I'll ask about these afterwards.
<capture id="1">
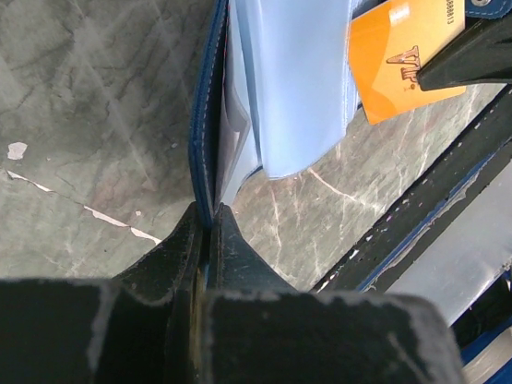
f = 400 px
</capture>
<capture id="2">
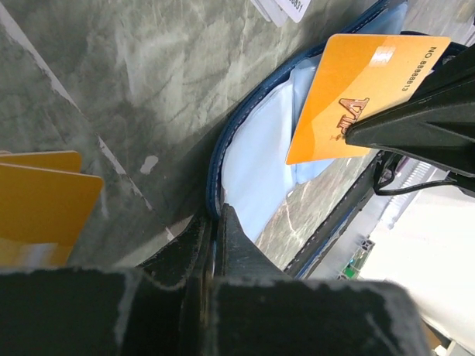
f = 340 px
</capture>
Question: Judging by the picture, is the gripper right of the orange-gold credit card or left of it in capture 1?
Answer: left

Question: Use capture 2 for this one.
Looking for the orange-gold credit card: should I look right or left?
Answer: right

